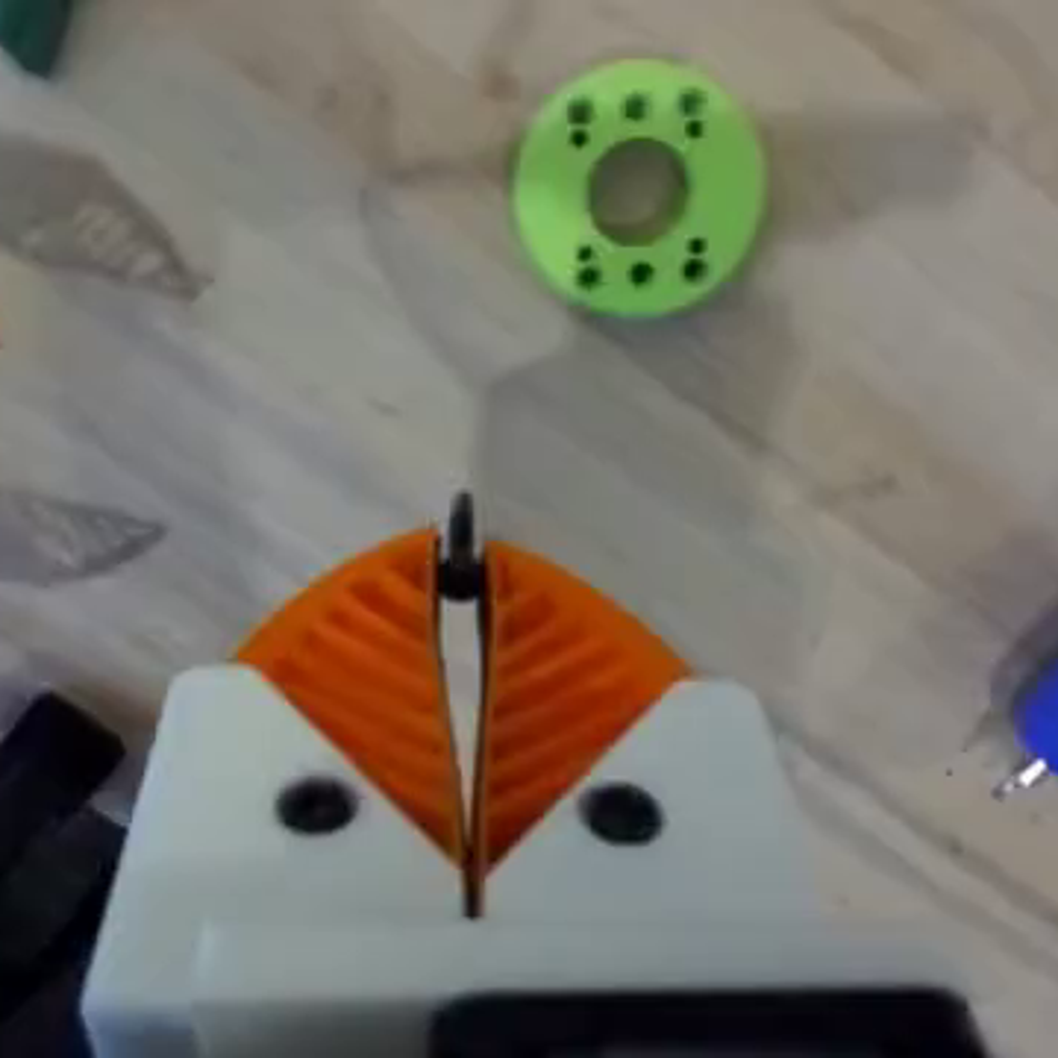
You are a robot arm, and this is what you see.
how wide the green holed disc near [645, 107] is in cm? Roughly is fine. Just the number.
9
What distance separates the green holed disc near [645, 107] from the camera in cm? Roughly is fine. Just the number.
38
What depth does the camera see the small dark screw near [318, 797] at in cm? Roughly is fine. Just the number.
14
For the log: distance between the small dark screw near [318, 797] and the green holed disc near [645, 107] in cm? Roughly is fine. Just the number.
32
